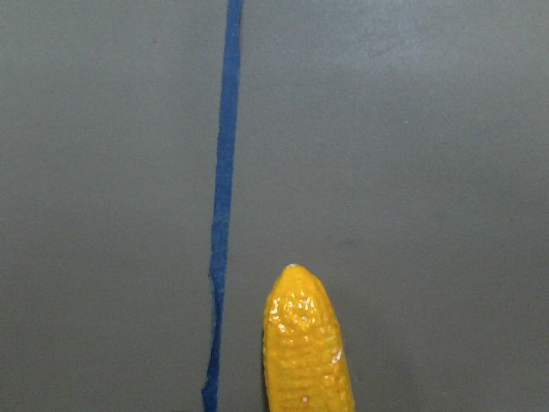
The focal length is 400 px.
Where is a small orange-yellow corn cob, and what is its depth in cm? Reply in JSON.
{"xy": [304, 356], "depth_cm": 17.4}
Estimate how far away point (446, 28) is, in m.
0.204
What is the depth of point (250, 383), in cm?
21.5
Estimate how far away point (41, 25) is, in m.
0.230
